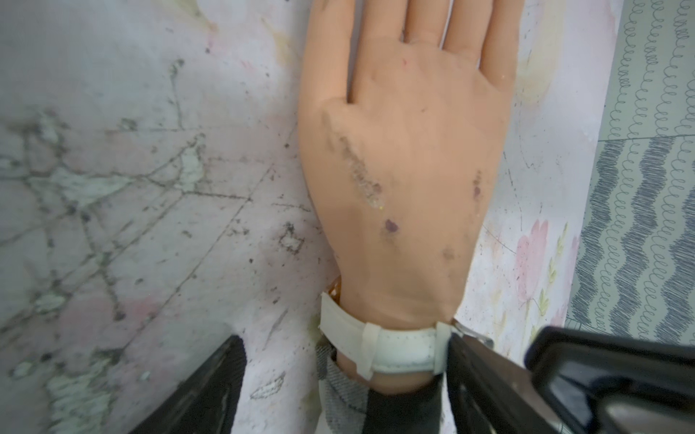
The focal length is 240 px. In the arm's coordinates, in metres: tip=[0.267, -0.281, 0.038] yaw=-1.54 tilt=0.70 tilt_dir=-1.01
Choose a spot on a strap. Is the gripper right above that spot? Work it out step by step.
Strap: at (389, 351)
Where the gripper would land: (342, 349)
Gap right in the image ≈ 0.009 m
Gap up in the image ≈ 0.005 m
Image right, in the arm's axes = (cos(yaw), sin(yaw)) = (cos(-1.54), sin(-1.54)) = (0.031, -1.000)
Image up, in the arm's axes = (-sin(yaw), cos(yaw)) = (1.000, 0.031)
Move = gap right × image right + gap up × image up = 0.009 × (0.031, -1.000) + 0.005 × (1.000, 0.031) = (0.005, -0.009) m
Target = tip + move = (0.267, -0.281) + (0.005, -0.009) = (0.272, -0.290) m
Distance to move = √(0.005² + (-0.009)²) = 0.010 m
Lined up (within 0.02 m)? 0.010 < 0.02, so yes
